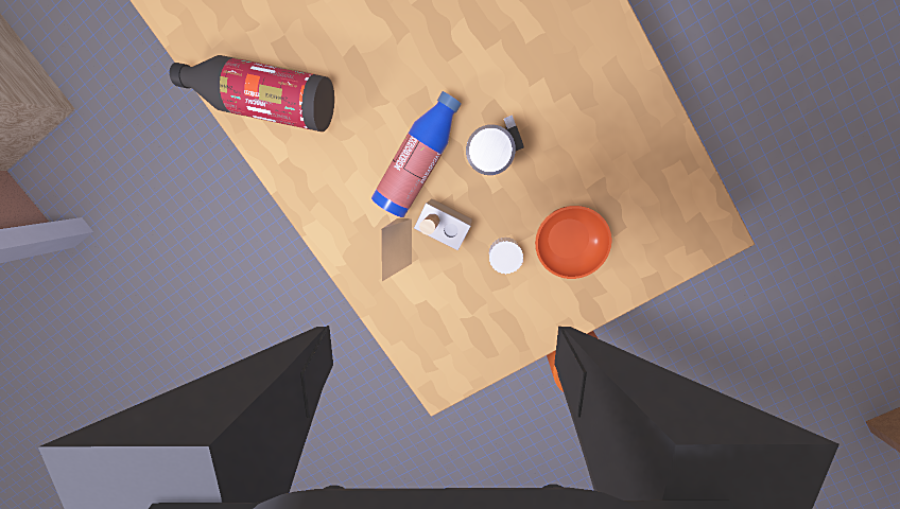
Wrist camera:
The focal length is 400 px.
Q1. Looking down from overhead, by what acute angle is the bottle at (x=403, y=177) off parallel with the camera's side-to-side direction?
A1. ~58 deg

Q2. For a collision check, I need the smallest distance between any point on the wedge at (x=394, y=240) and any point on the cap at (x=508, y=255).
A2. ~0.11 metres

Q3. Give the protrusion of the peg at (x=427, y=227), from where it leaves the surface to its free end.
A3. ~0.05 metres

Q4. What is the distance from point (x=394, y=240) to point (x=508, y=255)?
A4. ~0.16 metres

